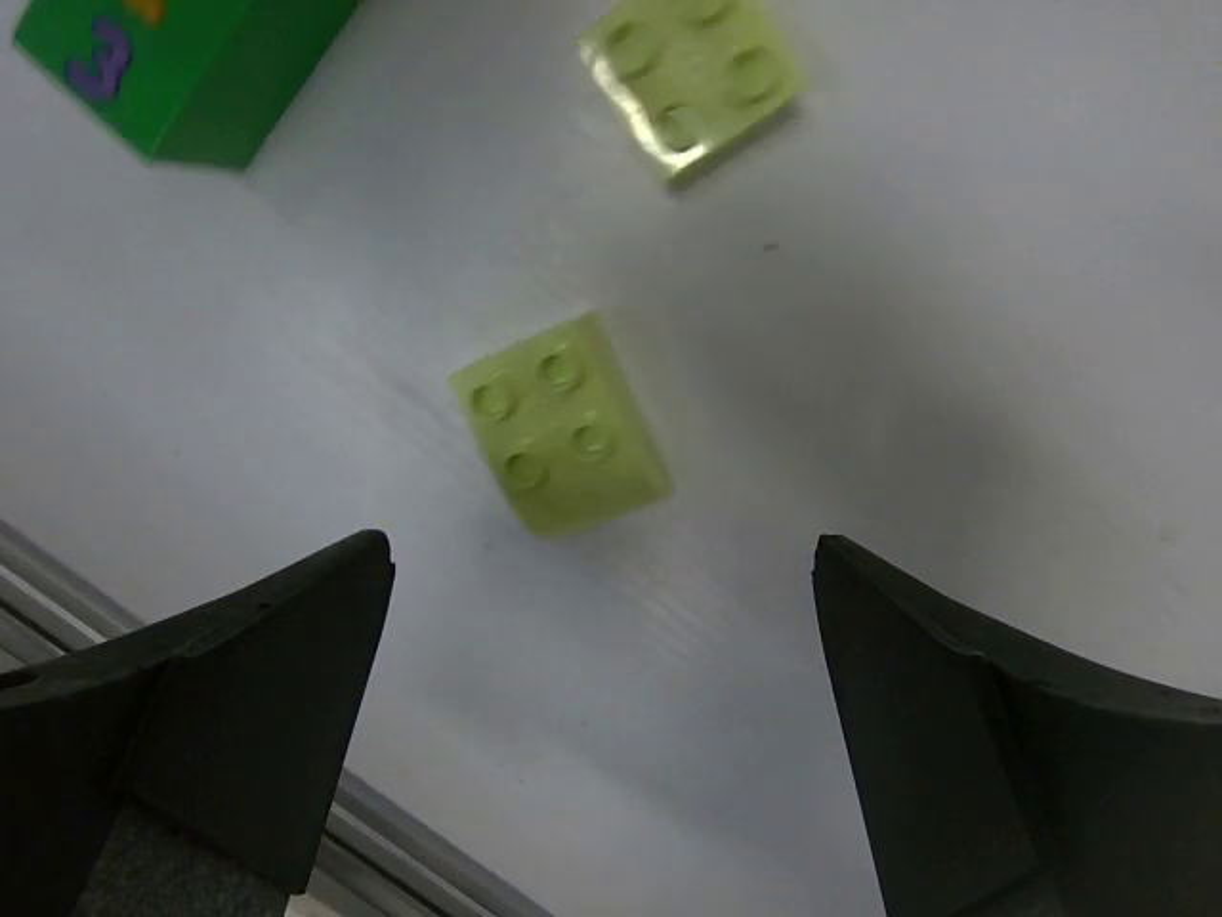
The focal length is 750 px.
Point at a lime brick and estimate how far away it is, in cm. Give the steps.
Location: (575, 459)
Edges: (522, 343), (601, 520)
Span in the image = sqrt((601 - 522)^2 + (520 - 343)^2) = 194 px
True span: about 4.2 cm
Depth = focal length * true span / span in the image = 750 * 4.2 / 194 = 16.2 cm
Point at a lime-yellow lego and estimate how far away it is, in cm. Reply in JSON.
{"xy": [697, 71], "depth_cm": 13.8}
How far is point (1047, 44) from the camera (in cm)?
14.6
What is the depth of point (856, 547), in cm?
13.3
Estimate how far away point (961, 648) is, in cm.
8.7
